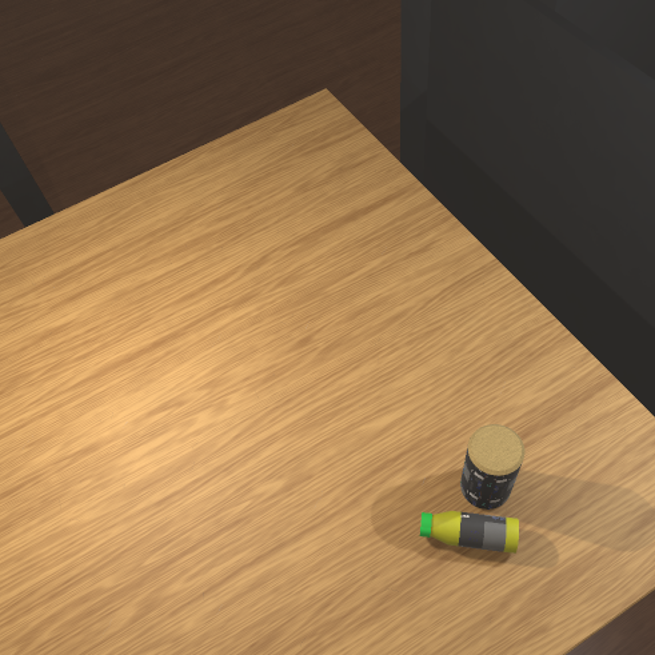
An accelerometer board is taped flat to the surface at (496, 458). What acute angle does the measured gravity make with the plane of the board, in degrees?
90
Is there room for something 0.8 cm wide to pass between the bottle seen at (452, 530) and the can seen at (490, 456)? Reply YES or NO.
YES
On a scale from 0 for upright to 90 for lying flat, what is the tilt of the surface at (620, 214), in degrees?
0
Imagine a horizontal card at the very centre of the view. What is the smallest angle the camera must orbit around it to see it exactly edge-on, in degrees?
55
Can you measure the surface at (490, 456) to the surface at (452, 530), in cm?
11.0
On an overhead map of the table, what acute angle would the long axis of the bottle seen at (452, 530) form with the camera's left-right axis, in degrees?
9
